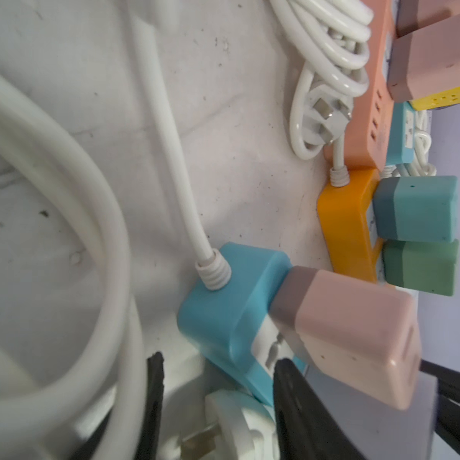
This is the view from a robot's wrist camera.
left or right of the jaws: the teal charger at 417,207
right

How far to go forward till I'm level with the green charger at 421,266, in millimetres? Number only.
105

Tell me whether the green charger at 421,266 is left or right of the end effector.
right

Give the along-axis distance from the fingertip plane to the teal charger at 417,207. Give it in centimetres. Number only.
10.2

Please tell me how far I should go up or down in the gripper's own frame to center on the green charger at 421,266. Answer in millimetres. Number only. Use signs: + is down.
30

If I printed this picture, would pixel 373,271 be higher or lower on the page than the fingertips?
higher

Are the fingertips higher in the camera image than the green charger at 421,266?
no

